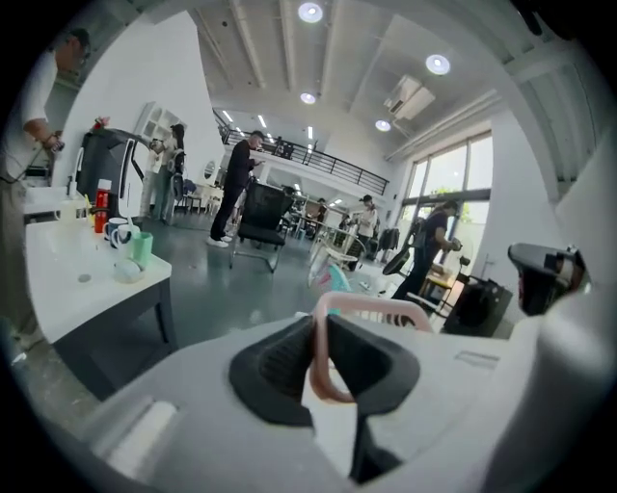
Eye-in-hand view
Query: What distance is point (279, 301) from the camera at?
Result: It's about 1.18 meters away.
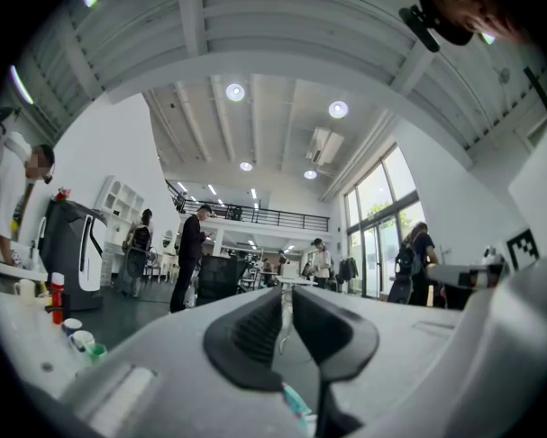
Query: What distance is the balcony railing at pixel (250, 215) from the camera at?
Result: It's about 6.30 meters away.
